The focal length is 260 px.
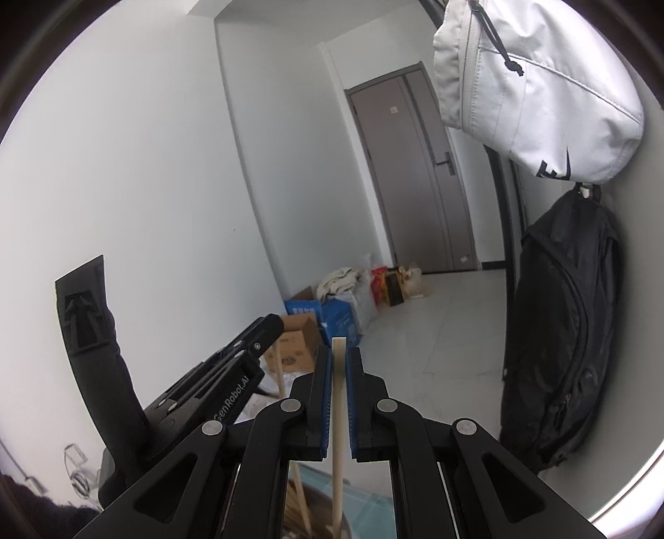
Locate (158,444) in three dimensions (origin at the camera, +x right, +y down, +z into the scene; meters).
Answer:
(-0.074, 0.064, 0.070)

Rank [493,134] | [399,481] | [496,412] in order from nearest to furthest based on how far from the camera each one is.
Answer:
[399,481] < [493,134] < [496,412]

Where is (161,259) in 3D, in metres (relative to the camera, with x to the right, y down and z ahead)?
(-0.726, -0.116, 0.856)

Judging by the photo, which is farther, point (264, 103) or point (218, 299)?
point (264, 103)

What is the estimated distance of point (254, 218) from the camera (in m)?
1.265

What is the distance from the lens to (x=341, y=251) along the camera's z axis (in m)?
1.957

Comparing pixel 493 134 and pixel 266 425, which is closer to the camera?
pixel 266 425

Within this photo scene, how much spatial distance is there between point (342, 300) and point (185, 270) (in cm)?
87.2

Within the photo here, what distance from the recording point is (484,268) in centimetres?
208.7

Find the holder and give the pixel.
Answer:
(316,508)

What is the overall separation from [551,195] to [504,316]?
0.990 m

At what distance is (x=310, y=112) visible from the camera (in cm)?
171.0

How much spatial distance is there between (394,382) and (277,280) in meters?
0.827

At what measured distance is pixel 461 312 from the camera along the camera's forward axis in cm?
152.7

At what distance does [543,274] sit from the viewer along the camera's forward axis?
0.794ft

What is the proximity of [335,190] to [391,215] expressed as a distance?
721 millimetres

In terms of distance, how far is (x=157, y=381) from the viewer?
0.795 m

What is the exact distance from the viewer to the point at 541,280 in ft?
0.809
